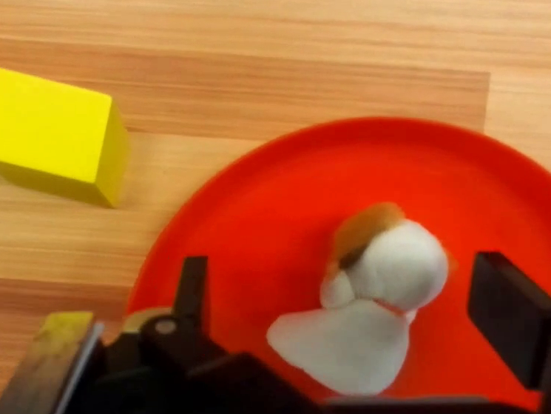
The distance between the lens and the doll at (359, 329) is 0.176 metres.
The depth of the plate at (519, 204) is 0.205 metres.
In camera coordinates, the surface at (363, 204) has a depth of 0.211 metres.
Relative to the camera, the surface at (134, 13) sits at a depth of 0.207 metres.
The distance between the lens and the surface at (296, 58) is 0.210 metres.
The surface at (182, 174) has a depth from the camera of 0.213 metres.
